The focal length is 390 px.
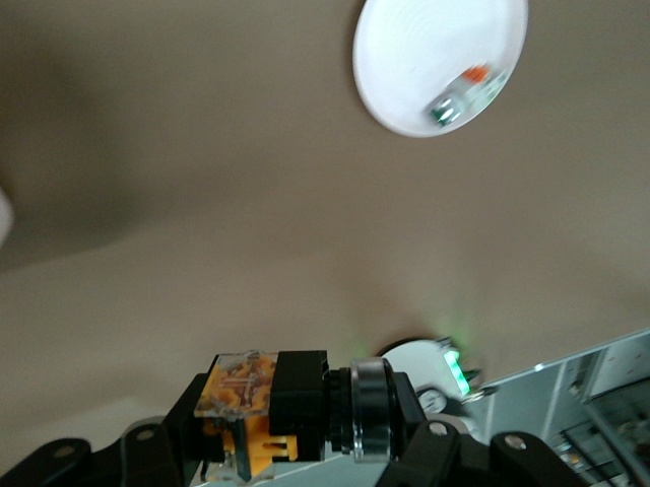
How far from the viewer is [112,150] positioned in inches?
15.58

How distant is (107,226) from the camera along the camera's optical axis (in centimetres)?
43.9

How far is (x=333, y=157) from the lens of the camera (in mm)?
454

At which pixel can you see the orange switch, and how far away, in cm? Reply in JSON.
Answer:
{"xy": [249, 389], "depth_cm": 13.2}

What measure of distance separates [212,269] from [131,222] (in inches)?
4.38

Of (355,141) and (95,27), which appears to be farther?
(355,141)

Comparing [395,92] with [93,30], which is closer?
[93,30]

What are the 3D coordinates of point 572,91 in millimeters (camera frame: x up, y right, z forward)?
(187, 299, 475)

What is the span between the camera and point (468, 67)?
428mm

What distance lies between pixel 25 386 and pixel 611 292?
3.206 ft

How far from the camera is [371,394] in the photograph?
0.13 m

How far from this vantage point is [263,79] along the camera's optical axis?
39.0 cm

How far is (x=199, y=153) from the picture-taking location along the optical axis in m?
0.42

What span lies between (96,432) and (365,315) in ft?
1.55

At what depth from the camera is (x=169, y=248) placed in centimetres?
47.1

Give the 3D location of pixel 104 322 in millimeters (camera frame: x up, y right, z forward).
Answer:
(-101, -291, 510)

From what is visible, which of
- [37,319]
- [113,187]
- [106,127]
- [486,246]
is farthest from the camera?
[486,246]

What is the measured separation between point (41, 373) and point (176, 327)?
0.20m
